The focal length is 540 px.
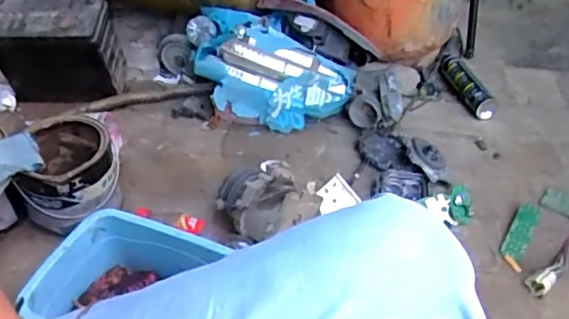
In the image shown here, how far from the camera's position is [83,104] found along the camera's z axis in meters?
1.21

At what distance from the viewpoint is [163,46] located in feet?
4.36

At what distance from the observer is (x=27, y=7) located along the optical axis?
1.12 meters

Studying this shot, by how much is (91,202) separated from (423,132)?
0.68 metres

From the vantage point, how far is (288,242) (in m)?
0.38

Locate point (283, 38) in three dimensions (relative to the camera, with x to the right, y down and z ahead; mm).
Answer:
(-2, -256, 1162)

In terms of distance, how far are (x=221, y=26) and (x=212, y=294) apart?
93.4 centimetres

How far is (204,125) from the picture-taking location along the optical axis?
1179 mm

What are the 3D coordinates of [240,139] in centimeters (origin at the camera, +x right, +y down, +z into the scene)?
(-9.3, -4.2, 114.8)

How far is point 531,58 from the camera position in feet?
4.41

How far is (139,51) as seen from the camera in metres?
1.38

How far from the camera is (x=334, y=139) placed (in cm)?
114.0

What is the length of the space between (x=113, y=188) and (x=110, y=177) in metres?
0.04

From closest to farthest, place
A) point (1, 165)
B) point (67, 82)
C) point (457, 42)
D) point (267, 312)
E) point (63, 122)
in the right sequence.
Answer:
point (267, 312), point (1, 165), point (63, 122), point (67, 82), point (457, 42)

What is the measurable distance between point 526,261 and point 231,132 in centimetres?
62.2

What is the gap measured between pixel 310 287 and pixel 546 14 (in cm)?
131.4

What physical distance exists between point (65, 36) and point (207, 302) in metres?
0.86

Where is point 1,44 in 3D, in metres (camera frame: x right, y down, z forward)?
(-0.564, -0.230, 1.095)

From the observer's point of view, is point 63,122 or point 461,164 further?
point 461,164

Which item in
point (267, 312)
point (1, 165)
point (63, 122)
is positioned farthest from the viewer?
point (63, 122)

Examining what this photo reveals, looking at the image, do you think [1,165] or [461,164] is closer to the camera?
[1,165]

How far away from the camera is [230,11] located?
120.5 centimetres

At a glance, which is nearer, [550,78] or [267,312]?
[267,312]
